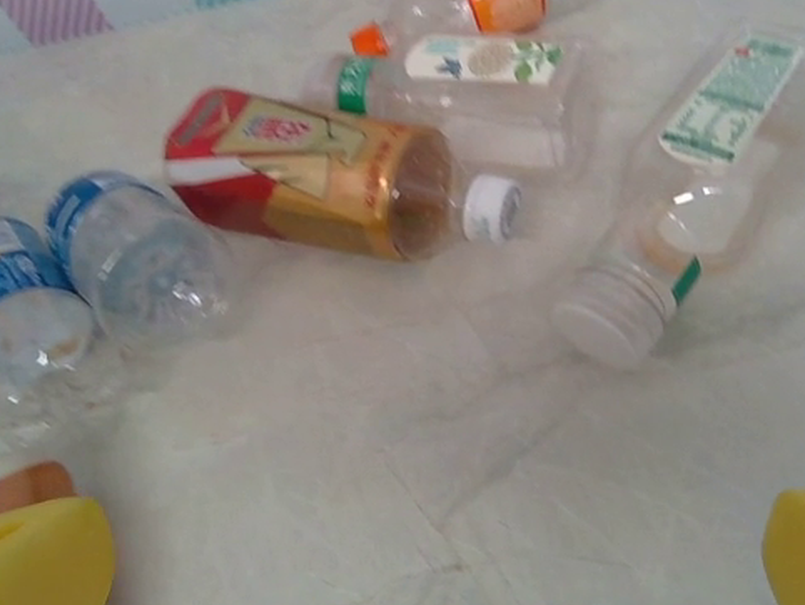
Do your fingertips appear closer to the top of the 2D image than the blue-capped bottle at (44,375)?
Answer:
No.
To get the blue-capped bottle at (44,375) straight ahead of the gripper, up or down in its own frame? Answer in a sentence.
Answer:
Move down.
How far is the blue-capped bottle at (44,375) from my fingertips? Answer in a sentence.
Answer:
It's 9.9 in.
